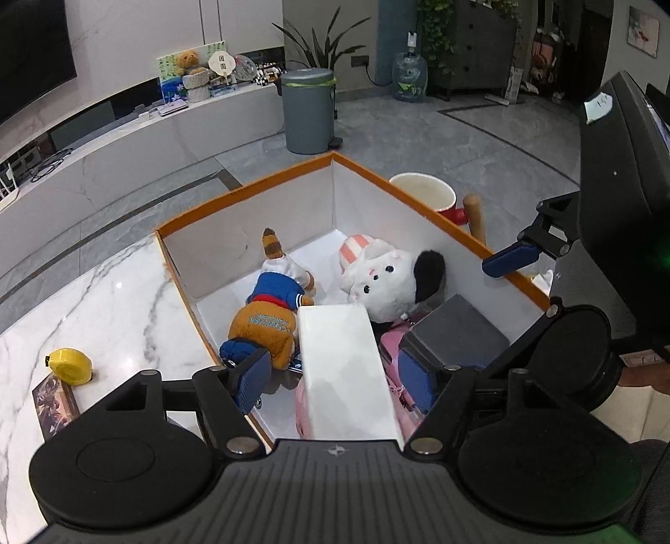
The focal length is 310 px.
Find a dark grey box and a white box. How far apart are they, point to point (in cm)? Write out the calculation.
Dark grey box: at (457, 335), depth: about 25.3 cm
White box: at (344, 360), depth: about 23.3 cm
Difference across the image: about 9.9 cm
Depth difference = 25.3 - 23.3 = 2.0 cm
Distance = sqrt(difference across the image^2 + depth difference^2) = sqrt(9.9^2 + 2.0^2) = 10.1 cm
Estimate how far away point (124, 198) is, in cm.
128.3
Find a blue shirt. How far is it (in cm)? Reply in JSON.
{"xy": [274, 286], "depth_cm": 29.3}
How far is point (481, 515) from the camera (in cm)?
3.9
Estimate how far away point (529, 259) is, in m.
0.19
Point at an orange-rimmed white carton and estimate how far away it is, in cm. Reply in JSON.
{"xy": [243, 193], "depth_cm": 30.2}
